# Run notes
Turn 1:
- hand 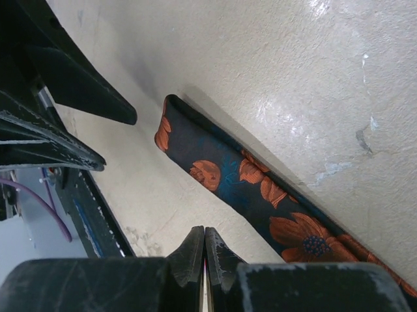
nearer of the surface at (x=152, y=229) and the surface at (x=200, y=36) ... surface at (x=200, y=36)
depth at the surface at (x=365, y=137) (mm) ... 122
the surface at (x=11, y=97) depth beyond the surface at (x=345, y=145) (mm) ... 29
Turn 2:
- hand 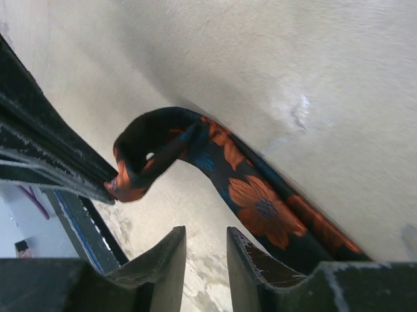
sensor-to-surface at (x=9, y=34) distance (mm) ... 422
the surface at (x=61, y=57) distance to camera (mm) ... 305
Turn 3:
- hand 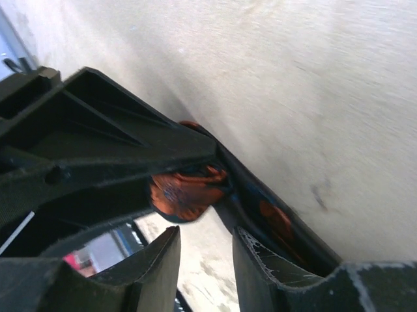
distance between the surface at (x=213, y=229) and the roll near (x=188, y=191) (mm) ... 70
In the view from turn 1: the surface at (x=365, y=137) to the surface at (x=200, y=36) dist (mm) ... 122
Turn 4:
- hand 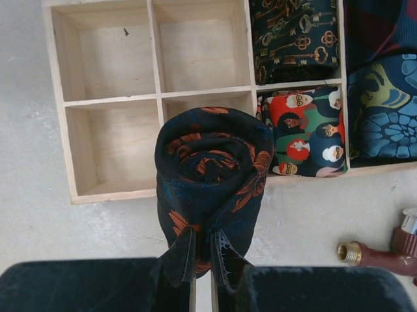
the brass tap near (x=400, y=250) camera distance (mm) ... 284
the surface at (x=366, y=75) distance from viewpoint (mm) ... 211
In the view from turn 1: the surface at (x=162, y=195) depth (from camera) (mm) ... 257
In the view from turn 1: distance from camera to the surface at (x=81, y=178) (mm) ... 417
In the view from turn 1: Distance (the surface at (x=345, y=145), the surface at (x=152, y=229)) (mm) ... 210
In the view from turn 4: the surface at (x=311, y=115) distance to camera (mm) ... 204
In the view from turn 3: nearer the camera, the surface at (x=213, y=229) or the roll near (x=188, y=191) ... roll near (x=188, y=191)
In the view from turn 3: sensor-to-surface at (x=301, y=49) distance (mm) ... 102
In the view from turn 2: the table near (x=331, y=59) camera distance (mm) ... 112
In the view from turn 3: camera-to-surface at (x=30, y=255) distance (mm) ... 130
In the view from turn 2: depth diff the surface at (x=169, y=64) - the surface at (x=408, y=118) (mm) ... 83
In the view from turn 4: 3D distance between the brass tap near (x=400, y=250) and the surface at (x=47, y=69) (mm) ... 391
